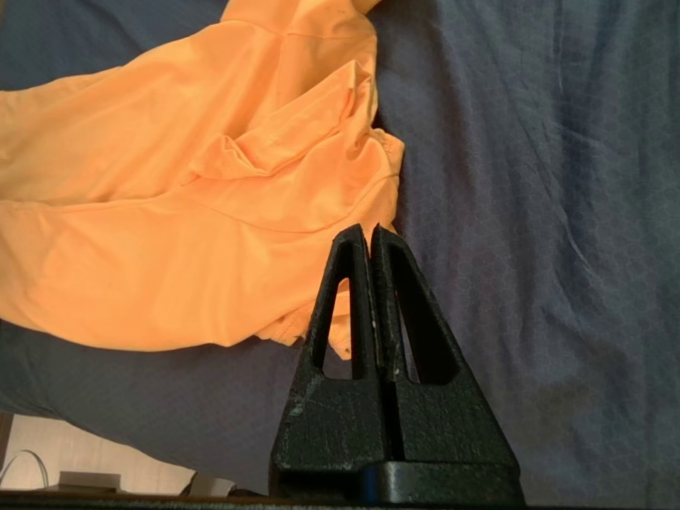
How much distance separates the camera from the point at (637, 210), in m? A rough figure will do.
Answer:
0.25
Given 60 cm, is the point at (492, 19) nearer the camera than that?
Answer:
yes
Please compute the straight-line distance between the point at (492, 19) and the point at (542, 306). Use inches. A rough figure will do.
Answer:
8
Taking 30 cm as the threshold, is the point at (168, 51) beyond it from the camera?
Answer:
yes
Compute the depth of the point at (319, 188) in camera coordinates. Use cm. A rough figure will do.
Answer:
33
